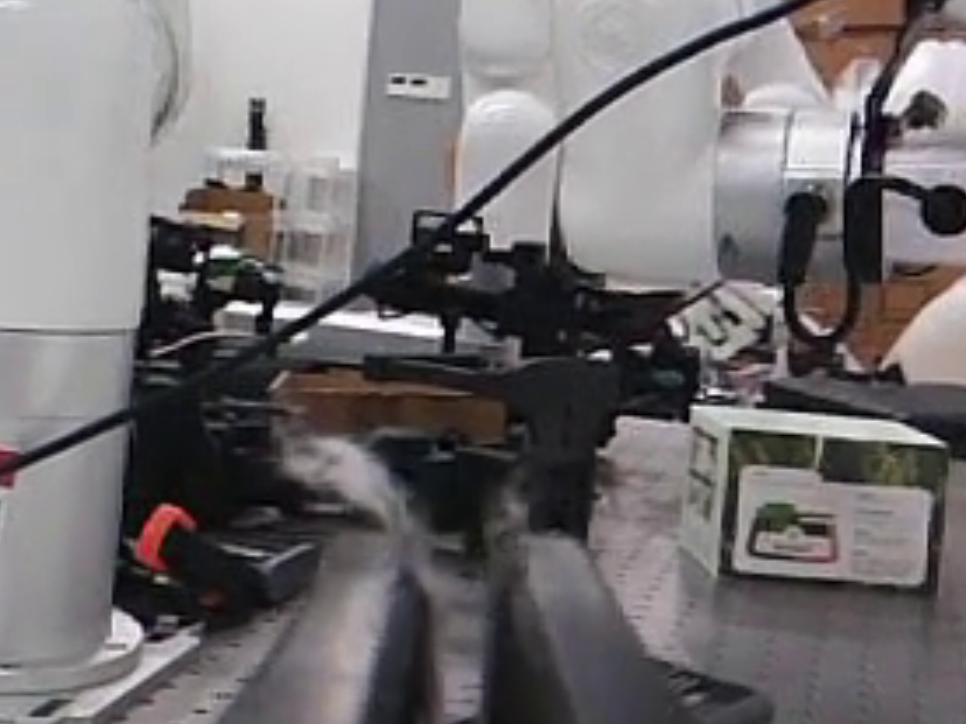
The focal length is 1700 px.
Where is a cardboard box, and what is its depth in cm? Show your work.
Position in the image: (803, 498)
Endpoints: (689, 488), (943, 509)
Apparent span = √((943 - 689)² + (509 - 488)²) = 255 px
Physical span ≈ 16.3 cm
Depth = focal length × physical span / apparent span = 1700 × 16.3 / 255 = 108.7 cm
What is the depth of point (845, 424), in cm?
115.0
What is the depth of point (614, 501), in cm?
132.4
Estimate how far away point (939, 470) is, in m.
1.115
